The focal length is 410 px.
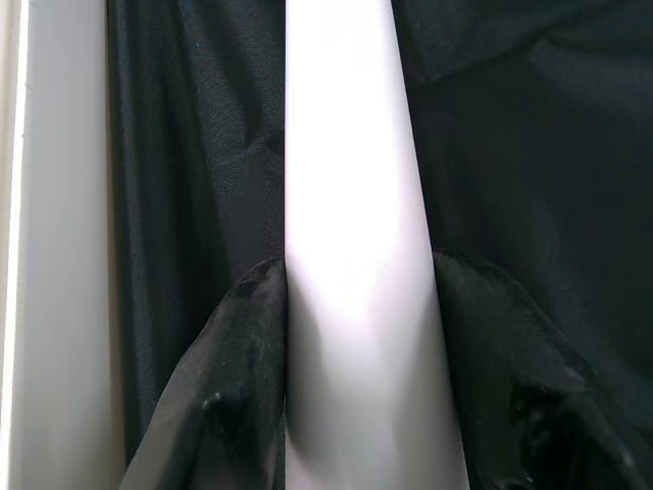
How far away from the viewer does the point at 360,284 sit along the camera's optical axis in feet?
0.27

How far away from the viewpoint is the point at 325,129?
4.00 inches

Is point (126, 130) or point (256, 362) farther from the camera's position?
point (126, 130)

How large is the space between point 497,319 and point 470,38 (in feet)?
0.31

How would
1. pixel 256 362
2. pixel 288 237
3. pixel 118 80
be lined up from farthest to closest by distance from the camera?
pixel 118 80 > pixel 288 237 > pixel 256 362

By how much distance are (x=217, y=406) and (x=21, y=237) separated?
0.08 meters

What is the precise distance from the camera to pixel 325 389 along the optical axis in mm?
76

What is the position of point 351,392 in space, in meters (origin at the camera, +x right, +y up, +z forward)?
(0.004, -0.027, 0.075)

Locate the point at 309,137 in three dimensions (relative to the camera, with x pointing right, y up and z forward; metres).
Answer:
(-0.004, 0.025, 0.102)

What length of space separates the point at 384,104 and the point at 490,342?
0.07 meters

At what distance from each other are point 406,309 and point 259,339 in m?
0.03

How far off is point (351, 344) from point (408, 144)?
1.99 inches

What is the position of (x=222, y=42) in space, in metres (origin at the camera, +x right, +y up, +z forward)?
(-0.034, 0.065, 0.135)

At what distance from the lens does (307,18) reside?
116mm

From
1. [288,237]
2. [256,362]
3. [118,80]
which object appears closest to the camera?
[256,362]

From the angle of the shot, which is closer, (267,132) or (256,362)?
(256,362)

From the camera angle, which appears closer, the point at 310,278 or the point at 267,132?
the point at 310,278

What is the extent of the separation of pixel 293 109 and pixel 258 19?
4.7cm

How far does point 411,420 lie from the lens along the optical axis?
7.4 centimetres

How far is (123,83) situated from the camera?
0.436ft

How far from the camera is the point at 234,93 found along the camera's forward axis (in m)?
0.13

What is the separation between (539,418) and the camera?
0.06 meters

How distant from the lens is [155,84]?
134mm
